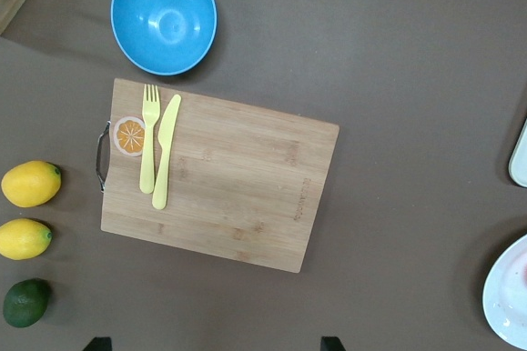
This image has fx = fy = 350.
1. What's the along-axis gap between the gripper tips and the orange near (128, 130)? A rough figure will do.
0.37 meters
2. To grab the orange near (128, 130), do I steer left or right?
left
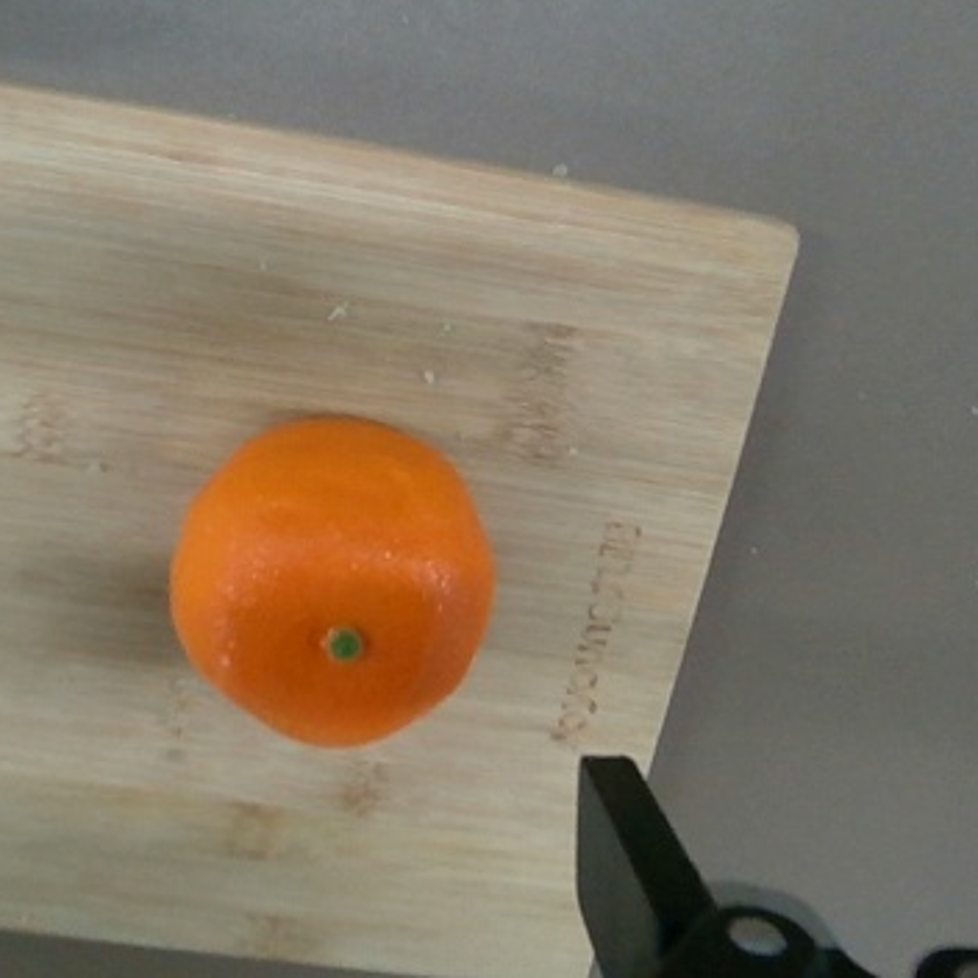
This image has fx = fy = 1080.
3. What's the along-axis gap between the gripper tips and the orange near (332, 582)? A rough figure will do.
0.06 meters
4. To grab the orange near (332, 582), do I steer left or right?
right
